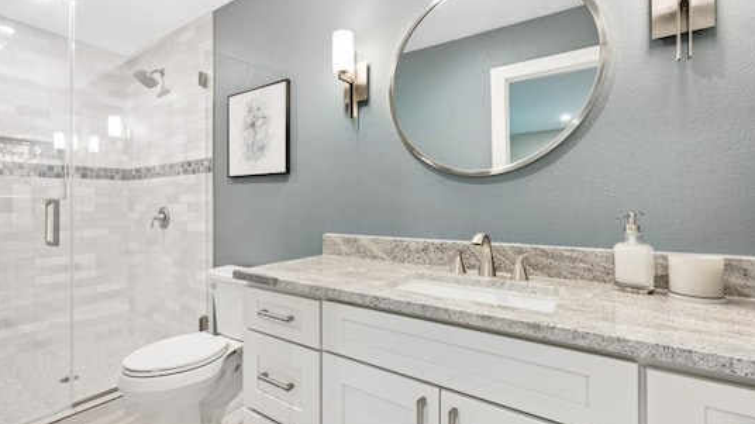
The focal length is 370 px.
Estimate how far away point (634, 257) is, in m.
1.03
